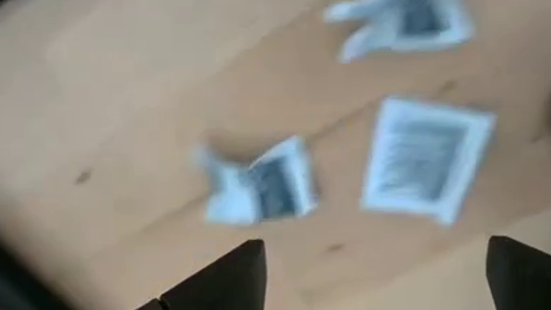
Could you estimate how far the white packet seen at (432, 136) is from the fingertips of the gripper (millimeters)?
I'd put it at 109 millimeters.
